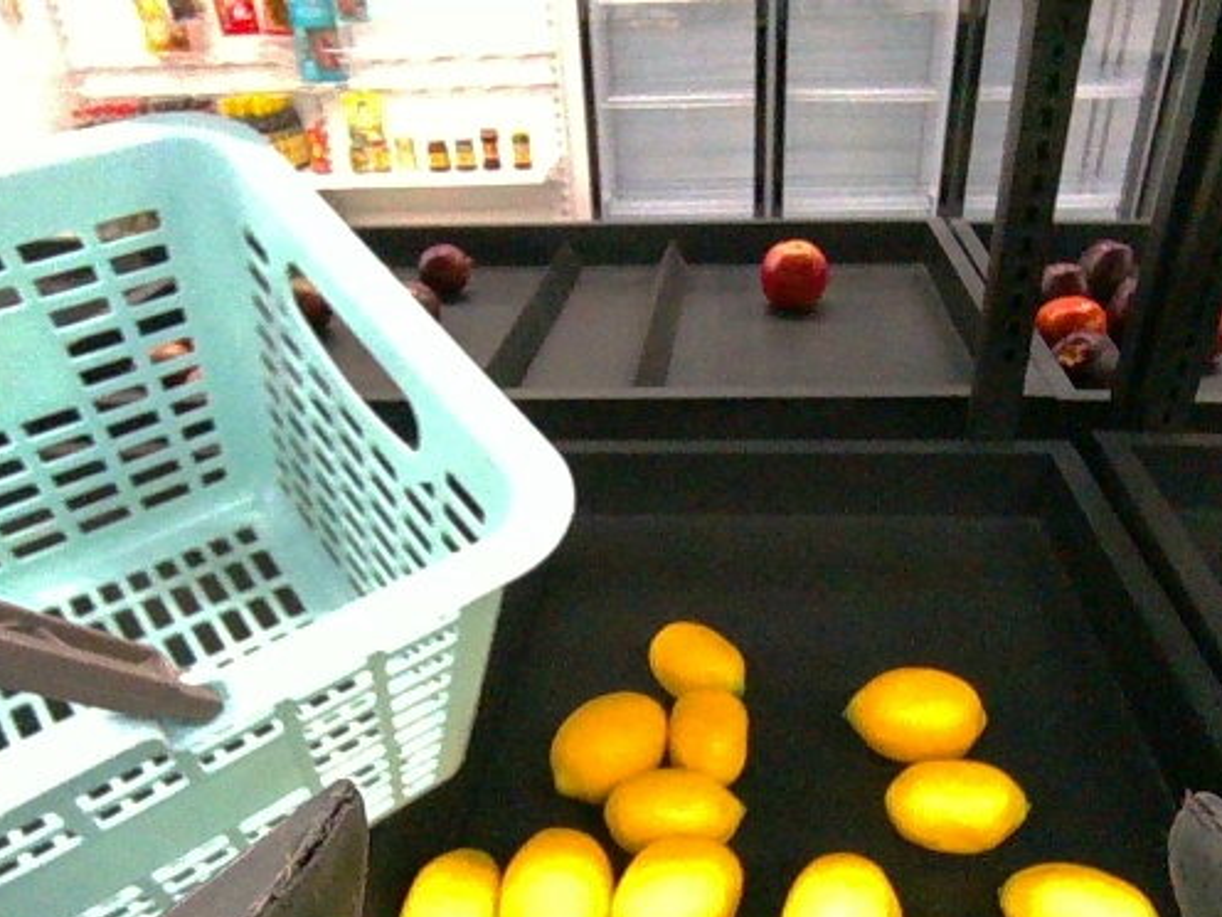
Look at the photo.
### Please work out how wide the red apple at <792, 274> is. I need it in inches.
About 3.8 in, judging by the image.

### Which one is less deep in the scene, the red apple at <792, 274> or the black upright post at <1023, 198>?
Looks like the black upright post.

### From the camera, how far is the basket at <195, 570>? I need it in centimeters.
About 49.0 cm from the camera.

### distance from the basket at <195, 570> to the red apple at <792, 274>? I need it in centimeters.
About 103.3 cm apart.

